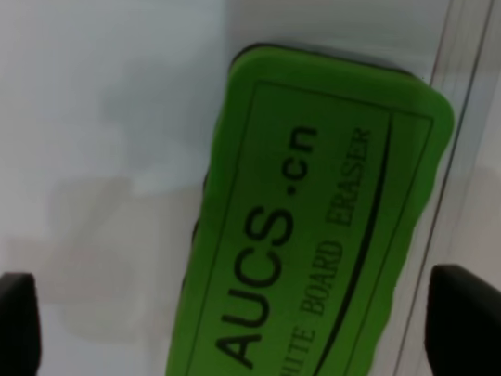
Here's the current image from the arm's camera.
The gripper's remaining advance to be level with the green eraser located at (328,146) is 35 millimetres.
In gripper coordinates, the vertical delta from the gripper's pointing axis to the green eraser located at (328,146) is 20 millimetres up.
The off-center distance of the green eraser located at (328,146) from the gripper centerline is 28 millimetres right.
